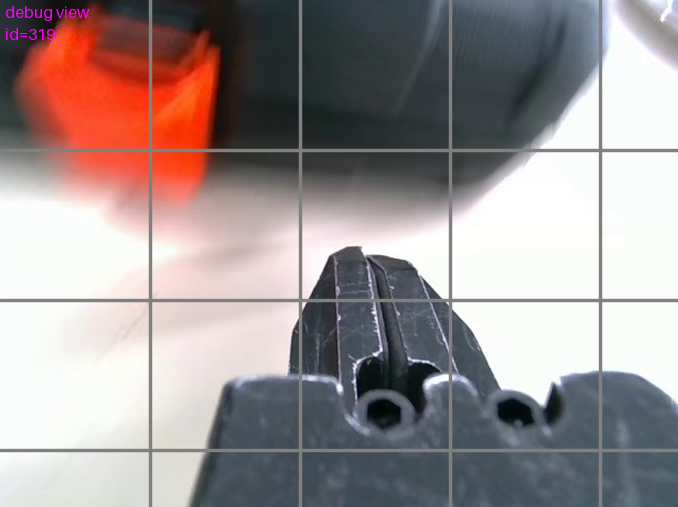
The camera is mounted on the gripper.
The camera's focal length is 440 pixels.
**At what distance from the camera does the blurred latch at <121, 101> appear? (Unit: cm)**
around 8.5 centimetres

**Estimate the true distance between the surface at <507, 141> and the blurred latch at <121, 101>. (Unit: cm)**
around 9.8 centimetres

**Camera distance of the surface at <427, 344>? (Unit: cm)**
around 6.6 centimetres

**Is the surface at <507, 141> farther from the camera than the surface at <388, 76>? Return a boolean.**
true

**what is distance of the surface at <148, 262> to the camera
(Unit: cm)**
around 10.7 centimetres

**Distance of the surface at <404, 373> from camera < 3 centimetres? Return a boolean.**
false

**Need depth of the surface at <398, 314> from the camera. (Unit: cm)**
around 7.1 centimetres

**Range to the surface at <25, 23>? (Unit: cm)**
around 8.2 centimetres

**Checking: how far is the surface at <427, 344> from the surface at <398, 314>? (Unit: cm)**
around 0.7 centimetres

